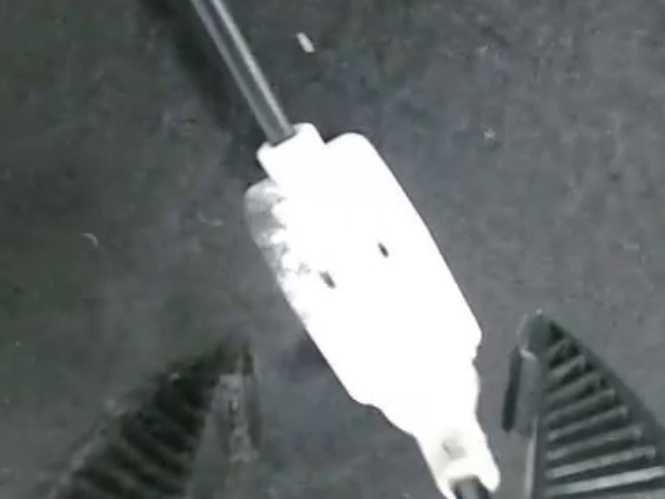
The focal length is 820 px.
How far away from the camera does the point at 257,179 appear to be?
16.4cm

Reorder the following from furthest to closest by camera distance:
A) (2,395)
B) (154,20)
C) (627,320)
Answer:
1. (627,320)
2. (2,395)
3. (154,20)

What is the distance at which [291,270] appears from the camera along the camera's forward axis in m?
0.157

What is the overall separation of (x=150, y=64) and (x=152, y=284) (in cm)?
4.6

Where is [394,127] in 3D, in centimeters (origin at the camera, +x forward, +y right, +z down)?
(16.5, 1.3, -2.5)

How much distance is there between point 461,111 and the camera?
0.167 meters

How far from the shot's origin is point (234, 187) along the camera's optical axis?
0.538ft

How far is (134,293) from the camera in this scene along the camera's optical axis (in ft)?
0.556

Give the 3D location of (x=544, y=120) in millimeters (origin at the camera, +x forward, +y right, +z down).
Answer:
(172, 44, -27)

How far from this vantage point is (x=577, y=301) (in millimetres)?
194

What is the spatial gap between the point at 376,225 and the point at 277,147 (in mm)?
24

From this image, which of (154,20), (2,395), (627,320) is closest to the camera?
(154,20)

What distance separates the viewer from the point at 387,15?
0.156m

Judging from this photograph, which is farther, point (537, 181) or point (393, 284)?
point (537, 181)

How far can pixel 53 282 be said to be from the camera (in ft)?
0.540

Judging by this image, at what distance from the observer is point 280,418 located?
19.1 cm

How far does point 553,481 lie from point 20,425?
123 mm

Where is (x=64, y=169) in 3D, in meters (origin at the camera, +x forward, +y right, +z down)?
(0.155, -0.051, -0.015)

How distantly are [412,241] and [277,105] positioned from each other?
37 mm

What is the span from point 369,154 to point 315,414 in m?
0.067

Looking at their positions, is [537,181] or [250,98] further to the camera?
[537,181]

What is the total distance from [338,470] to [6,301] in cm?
8.8

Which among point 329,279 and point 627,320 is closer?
point 329,279
